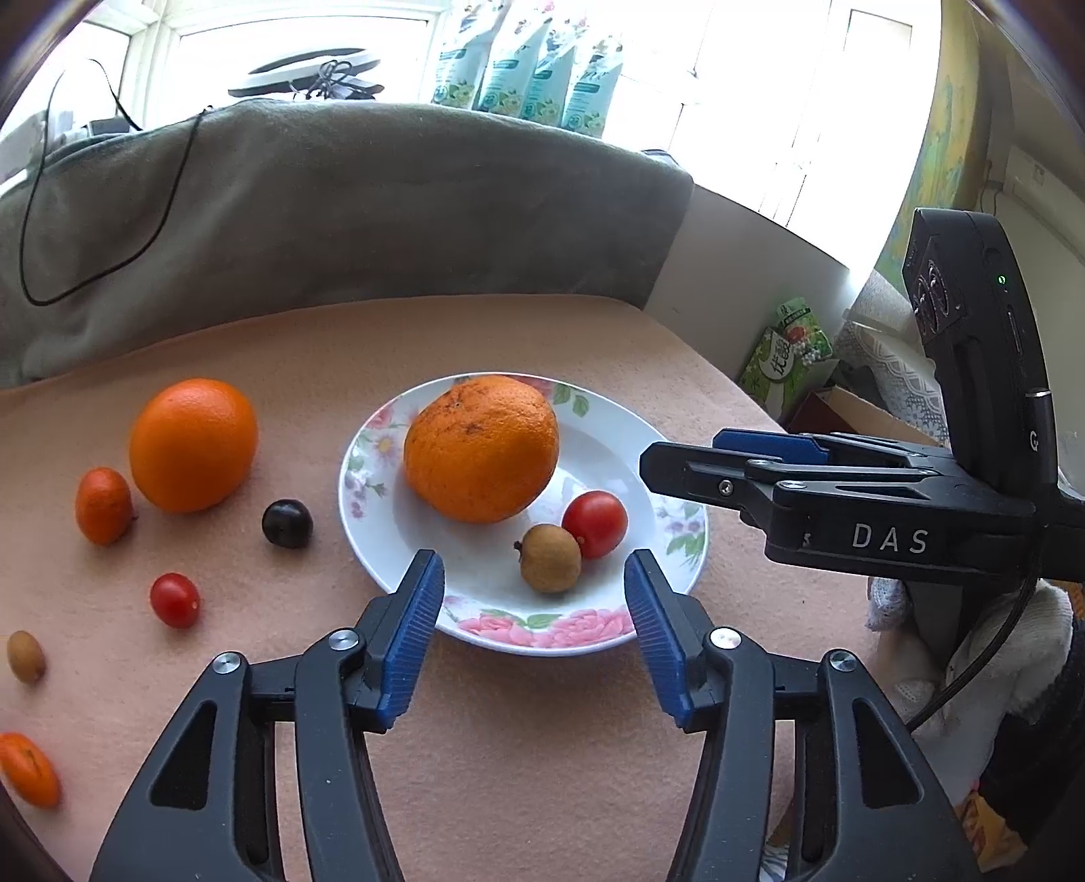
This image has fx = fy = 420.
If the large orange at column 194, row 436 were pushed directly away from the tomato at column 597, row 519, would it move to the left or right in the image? Left
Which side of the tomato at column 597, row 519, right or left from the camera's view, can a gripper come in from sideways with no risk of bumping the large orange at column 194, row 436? Right
